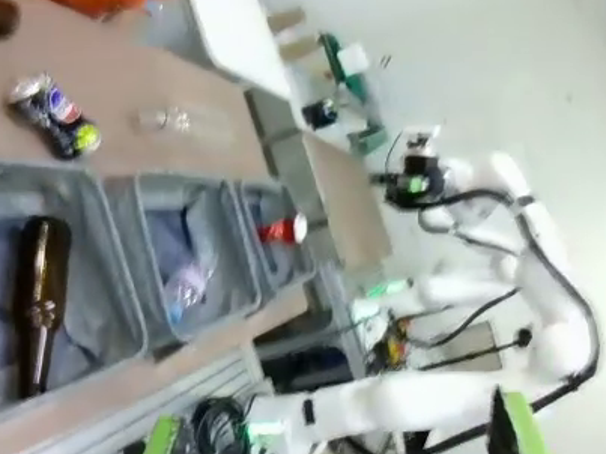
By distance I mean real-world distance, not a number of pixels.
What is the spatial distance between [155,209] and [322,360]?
6.752 ft

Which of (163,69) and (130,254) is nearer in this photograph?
(130,254)

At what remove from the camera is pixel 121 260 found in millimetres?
576

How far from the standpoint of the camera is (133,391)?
64.4 cm

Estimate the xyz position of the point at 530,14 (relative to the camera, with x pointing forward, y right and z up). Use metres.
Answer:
(3.770, 1.774, 1.652)

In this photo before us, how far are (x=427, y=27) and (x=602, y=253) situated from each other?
2131mm

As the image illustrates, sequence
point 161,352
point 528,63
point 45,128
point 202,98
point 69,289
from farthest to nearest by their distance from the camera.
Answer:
point 528,63
point 202,98
point 161,352
point 45,128
point 69,289

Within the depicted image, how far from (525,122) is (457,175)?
118.40 inches

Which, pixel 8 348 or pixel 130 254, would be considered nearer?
pixel 8 348

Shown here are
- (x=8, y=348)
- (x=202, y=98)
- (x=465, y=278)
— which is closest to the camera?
(x=8, y=348)

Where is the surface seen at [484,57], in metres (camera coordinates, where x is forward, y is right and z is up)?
(3.884, 1.397, 1.292)

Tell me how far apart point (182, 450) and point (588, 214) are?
406.9cm

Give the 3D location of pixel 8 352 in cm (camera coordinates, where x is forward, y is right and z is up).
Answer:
(47.1, -28.8, -12.1)

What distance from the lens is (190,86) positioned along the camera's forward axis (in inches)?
43.28

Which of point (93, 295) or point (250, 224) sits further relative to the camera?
point (250, 224)

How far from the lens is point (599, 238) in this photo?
3565 millimetres

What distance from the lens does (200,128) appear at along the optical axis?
3.534 feet

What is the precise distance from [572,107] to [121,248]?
389.6 cm

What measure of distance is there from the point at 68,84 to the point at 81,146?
14.0 cm

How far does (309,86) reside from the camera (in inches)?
94.14

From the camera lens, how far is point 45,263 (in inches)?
19.97

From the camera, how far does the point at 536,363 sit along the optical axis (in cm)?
95.2

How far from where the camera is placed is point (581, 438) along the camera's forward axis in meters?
3.511
